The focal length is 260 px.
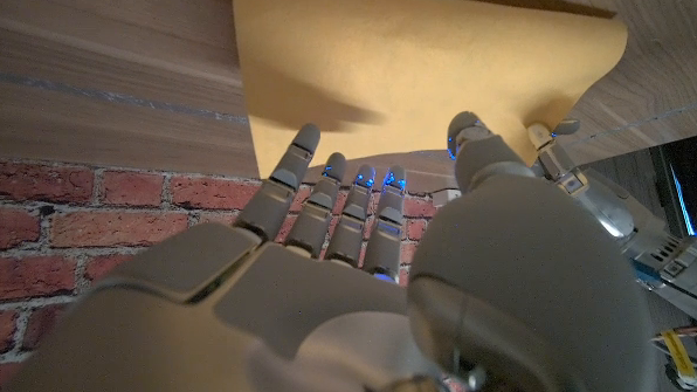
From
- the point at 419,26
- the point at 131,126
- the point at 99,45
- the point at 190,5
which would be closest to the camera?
the point at 419,26

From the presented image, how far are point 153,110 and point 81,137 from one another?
0.150 m

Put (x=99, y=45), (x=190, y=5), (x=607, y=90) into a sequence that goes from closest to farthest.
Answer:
(x=190, y=5) < (x=99, y=45) < (x=607, y=90)

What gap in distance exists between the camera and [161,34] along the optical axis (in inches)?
8.58

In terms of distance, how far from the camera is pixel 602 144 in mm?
483

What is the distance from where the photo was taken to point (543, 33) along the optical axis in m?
0.186

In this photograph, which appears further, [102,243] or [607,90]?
[102,243]

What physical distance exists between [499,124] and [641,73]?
19.3 centimetres

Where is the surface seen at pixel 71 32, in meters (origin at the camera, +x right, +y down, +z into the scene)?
(-0.212, -0.117, 0.214)

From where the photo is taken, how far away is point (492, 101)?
8.94 inches

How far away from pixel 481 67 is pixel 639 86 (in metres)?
0.275

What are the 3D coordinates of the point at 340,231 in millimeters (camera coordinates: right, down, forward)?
(-4, 17, 137)

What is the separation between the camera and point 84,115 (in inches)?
12.95

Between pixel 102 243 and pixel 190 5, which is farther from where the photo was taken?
pixel 102 243

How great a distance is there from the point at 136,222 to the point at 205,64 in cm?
38.6

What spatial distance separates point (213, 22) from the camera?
20.8 centimetres

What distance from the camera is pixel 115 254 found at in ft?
1.559

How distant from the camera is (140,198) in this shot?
0.507 metres

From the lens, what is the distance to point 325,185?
15.9cm

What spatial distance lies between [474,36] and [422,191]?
661mm

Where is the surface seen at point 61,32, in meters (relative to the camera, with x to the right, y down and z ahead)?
(-0.220, -0.116, 0.214)

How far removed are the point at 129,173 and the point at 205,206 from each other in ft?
0.442

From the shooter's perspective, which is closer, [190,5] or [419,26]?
[419,26]
